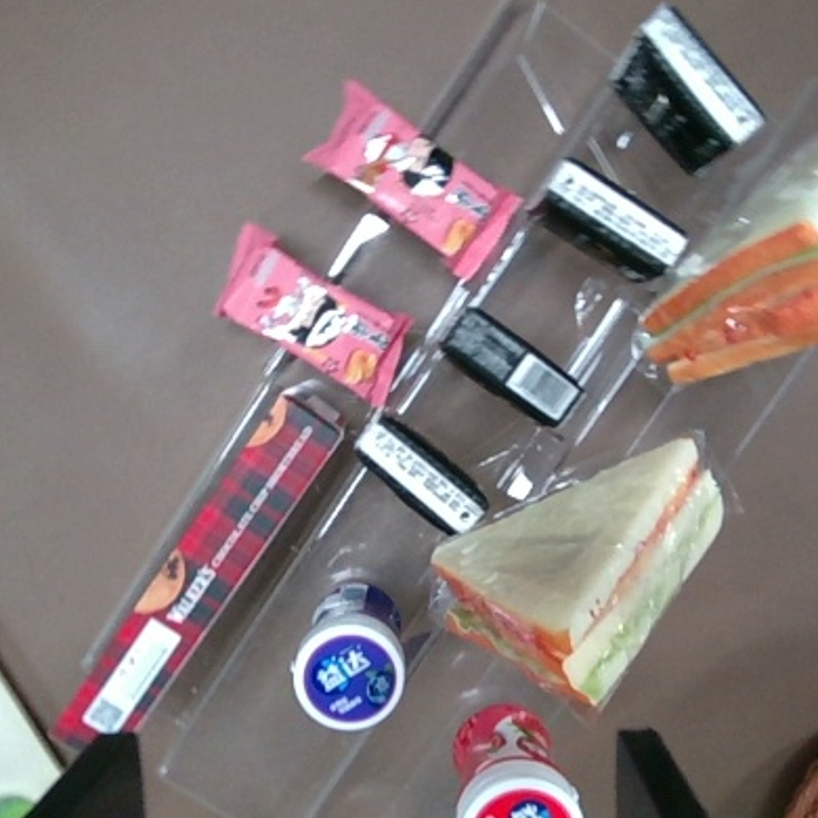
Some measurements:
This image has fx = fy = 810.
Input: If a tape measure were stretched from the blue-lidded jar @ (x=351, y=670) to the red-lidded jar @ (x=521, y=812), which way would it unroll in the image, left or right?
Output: right
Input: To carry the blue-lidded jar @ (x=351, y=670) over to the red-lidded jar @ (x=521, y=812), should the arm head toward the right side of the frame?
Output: yes
